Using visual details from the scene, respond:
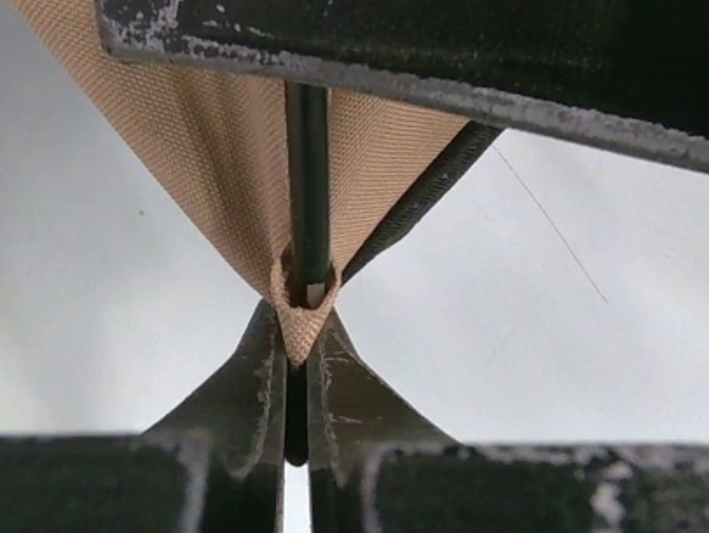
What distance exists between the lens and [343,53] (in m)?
0.083

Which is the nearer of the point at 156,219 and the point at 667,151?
the point at 667,151

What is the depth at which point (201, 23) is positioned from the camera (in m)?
0.085

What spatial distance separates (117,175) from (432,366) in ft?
0.529

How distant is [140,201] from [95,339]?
0.207 ft

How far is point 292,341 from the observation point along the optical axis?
4.57 inches

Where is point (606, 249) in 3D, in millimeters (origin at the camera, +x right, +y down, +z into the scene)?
(118, -9, 328)

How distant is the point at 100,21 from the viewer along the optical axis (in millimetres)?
85

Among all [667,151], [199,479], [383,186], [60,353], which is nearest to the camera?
[199,479]

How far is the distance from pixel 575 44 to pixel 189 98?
7.5 cm

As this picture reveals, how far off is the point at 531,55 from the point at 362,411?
4.8 centimetres

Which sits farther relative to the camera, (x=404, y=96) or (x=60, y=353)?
(x=60, y=353)

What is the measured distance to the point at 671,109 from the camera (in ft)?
0.245

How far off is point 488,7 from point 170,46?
0.040m

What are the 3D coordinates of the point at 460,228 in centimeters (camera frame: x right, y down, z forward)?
(4.8, -1.8, 31.8)

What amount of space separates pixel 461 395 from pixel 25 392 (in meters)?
0.179

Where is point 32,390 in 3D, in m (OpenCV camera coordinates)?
(-0.128, 0.049, 0.265)

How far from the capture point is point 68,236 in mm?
285

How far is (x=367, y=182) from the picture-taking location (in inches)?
4.77

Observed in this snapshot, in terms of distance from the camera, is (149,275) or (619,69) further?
(149,275)

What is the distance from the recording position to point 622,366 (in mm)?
312

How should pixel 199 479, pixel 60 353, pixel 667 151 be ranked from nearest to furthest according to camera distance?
pixel 199 479 < pixel 667 151 < pixel 60 353

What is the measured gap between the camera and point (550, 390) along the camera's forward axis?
0.991 feet
